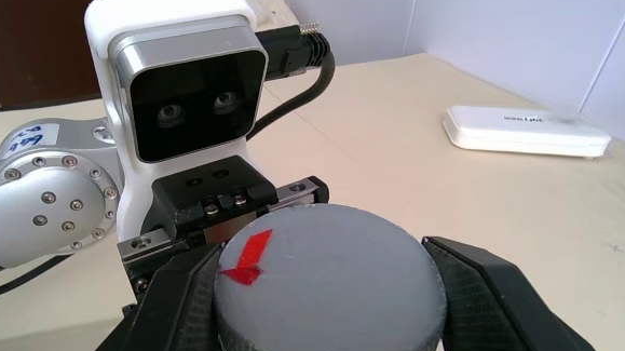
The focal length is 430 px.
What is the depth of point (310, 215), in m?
0.10
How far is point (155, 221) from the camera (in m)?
0.15
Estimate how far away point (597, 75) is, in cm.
67.0
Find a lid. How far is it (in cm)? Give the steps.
Pixel: (325, 293)
Edge pixels: (215, 304), (445, 304)
Span in pixels = 445 - 215 = 230 px
True span ~ 4.5 cm
Distance = focal length * true span / span in pixels = 430 * 4.5 / 230 = 8.4 cm
